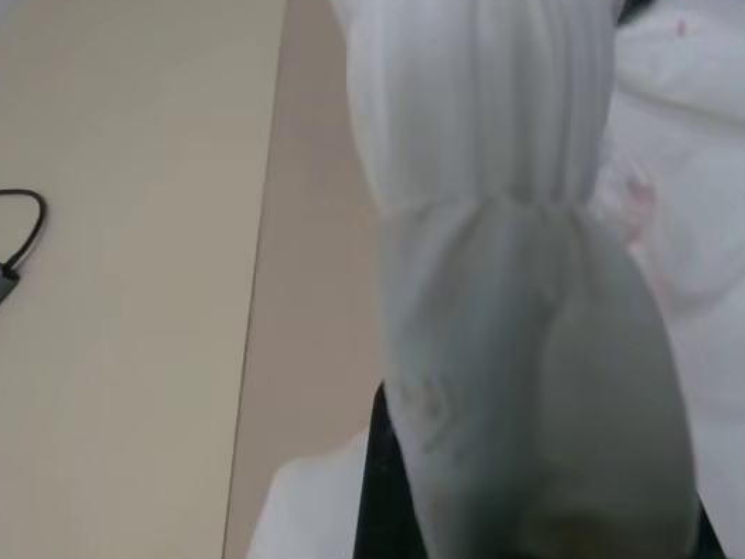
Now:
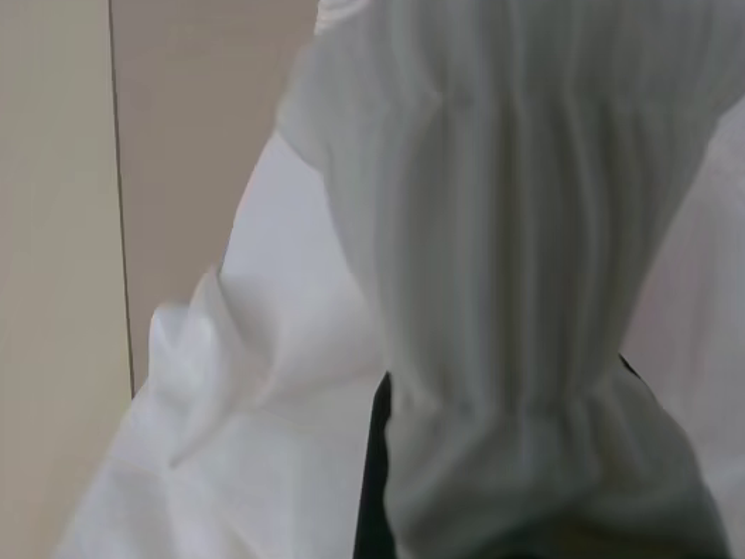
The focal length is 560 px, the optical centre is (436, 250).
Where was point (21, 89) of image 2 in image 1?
[155, 314]
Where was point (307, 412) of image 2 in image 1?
out of view
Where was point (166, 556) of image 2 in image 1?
out of view
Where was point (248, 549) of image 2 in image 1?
out of view
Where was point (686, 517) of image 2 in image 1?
on the gripper
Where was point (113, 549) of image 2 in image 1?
out of view
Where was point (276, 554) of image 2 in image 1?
out of view
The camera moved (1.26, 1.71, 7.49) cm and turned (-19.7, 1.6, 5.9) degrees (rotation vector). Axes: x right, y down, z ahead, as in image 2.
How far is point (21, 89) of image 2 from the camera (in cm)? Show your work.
Same point in image 1: (155, 314)
Lens distortion: small
Without the rotation = (155, 314) rotated by (19.7, -1.6, -5.9) degrees = (130, 149)
Shift in x = 130 - 21 = 109 px
Pixels from centre = 130 - 436 = -306 px
Depth = (focal length × move right - pixels from centre × move ahead) / shift = (560 × 1.26 - (-306) × 7.49) / 109 = (705.6 - (-2291.94)) / 109 = 2997.54 / 109 = 27.5 cm
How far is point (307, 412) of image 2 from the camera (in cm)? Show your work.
Same point in image 1: out of view, so can't triangulate
Depth ≈ 16.8 cm
